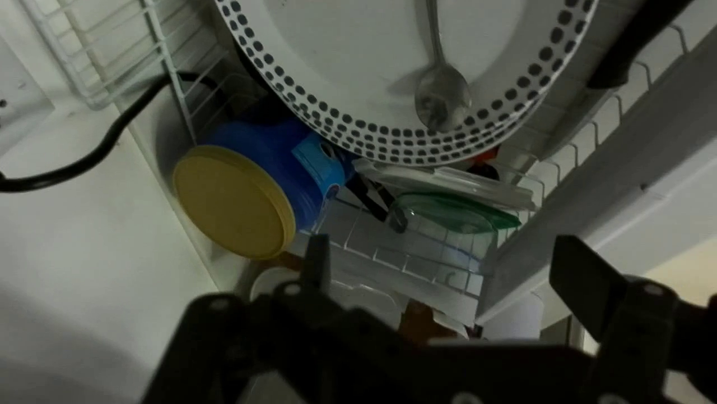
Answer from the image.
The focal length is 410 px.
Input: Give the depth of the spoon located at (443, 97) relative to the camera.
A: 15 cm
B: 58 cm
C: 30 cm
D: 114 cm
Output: C
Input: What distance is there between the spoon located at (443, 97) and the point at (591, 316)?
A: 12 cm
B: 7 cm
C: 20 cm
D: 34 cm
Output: C
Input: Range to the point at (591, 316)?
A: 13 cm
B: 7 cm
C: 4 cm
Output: A
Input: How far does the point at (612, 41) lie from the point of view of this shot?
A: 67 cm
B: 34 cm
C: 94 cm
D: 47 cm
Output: B
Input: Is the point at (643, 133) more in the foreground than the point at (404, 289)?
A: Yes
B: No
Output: A
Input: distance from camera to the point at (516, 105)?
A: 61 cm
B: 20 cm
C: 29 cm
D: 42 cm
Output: C
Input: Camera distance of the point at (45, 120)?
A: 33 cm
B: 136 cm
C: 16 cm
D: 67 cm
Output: A
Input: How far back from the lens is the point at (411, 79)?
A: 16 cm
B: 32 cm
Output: B
